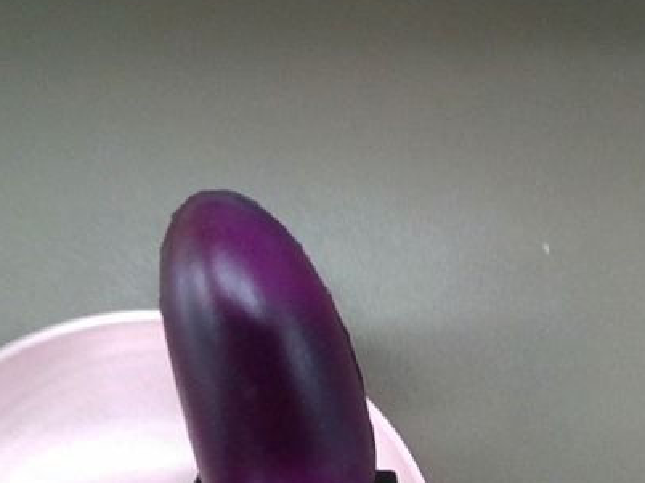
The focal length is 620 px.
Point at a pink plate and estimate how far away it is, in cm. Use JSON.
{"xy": [50, 450], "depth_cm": 21.2}
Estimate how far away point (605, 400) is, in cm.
24.7
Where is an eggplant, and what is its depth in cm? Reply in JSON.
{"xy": [268, 377], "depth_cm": 11.6}
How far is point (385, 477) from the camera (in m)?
0.154
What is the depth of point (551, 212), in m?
0.253
